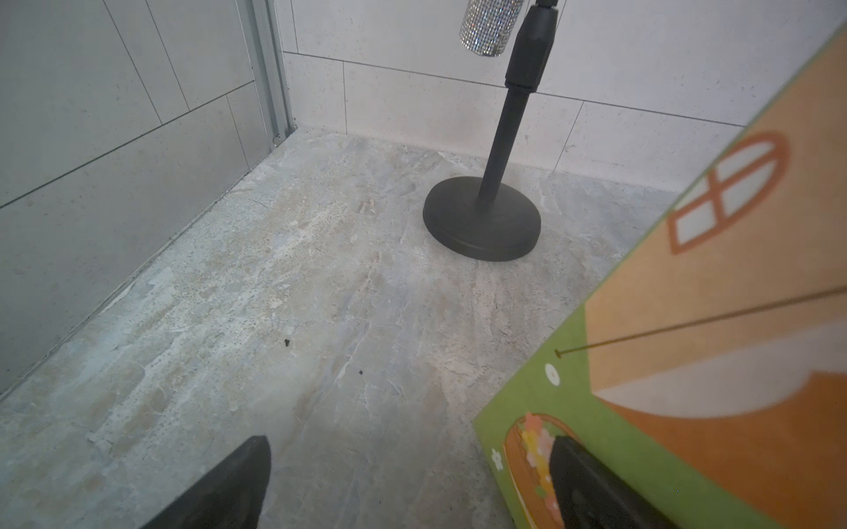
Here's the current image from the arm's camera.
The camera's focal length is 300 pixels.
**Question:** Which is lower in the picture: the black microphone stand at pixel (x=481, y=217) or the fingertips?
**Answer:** the fingertips

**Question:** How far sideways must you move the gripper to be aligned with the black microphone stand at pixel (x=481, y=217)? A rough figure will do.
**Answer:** right 6 cm

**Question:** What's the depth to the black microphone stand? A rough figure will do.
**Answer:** 27 cm

